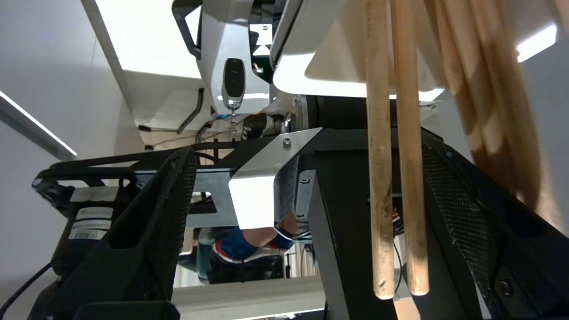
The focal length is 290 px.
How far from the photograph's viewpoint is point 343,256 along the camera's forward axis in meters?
0.276

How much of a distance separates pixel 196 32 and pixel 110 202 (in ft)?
1.183

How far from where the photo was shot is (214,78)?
0.561 meters

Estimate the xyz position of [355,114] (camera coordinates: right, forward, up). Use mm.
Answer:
(93, 371, 65)

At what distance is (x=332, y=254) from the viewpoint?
0.937 ft

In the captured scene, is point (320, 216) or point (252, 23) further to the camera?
point (252, 23)

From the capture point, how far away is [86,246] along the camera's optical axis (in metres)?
0.295

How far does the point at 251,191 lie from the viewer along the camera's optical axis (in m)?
0.337

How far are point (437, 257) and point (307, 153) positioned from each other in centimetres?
16.5

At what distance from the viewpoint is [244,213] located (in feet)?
1.240

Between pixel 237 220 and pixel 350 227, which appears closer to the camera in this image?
pixel 350 227

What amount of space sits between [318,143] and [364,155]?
0.053m

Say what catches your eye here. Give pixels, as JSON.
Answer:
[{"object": "holder", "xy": [320, 62]}]

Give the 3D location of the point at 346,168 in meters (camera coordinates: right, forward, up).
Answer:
(0.069, 0.318, -0.004)

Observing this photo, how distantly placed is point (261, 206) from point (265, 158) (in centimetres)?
7.4

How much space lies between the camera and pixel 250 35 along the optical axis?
53.0 cm

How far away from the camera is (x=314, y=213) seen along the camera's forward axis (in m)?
0.341
